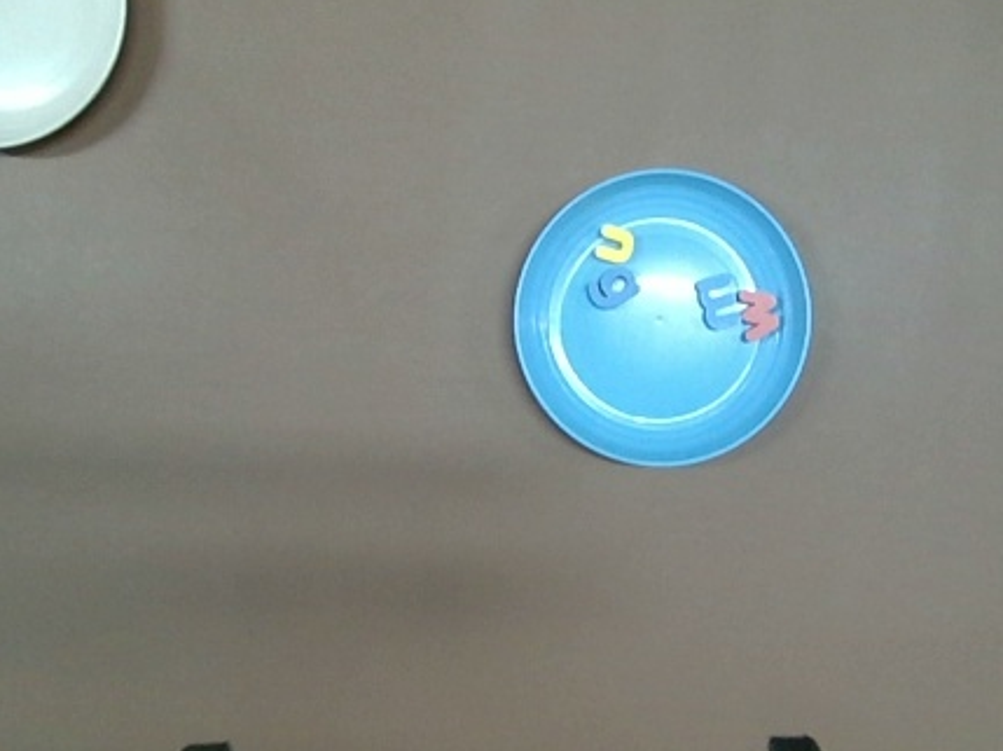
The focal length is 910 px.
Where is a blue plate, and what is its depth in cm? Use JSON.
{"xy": [665, 307], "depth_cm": 62.3}
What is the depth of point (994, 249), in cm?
61.8
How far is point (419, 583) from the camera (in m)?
0.65
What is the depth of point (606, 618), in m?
0.65
